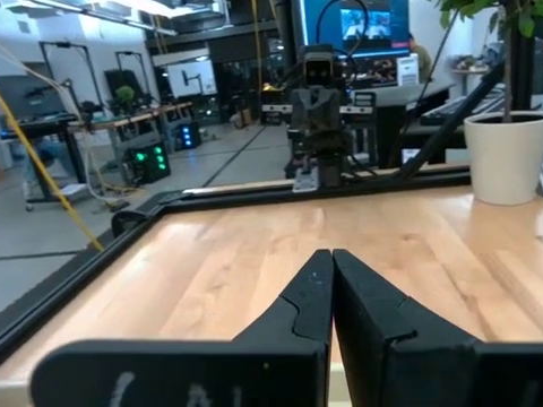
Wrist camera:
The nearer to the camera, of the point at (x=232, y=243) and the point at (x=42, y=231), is the point at (x=232, y=243).
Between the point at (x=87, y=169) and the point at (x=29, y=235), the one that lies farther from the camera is the point at (x=87, y=169).
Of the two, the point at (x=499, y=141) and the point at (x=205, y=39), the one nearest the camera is the point at (x=499, y=141).
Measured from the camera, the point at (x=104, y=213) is 3.71 metres away.
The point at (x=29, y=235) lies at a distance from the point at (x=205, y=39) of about 3.47 metres.
